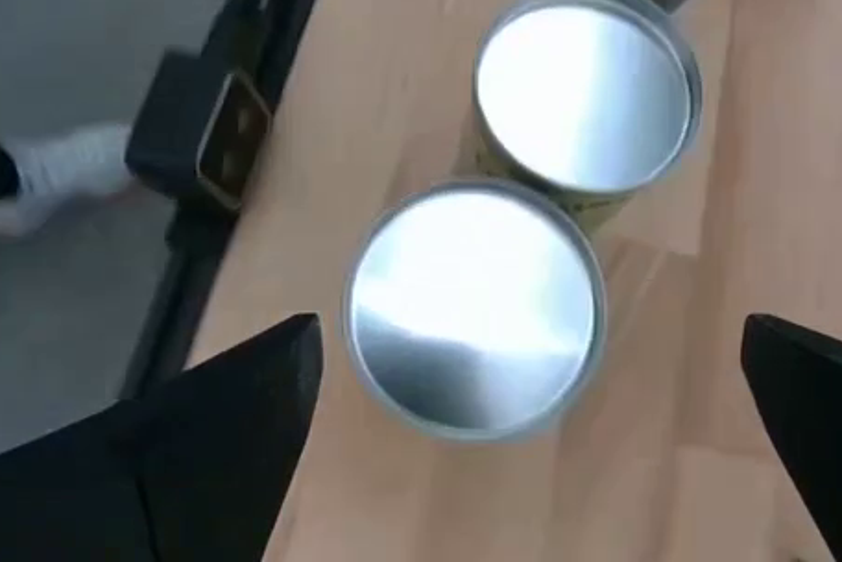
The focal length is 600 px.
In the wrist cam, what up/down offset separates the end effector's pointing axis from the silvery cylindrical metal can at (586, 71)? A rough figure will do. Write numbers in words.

Up: thirty-nine millimetres.

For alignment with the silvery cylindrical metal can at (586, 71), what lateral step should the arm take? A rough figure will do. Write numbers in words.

Right: eighteen millimetres.

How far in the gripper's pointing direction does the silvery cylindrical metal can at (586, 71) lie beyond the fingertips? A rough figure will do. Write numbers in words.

Eighty-one millimetres.

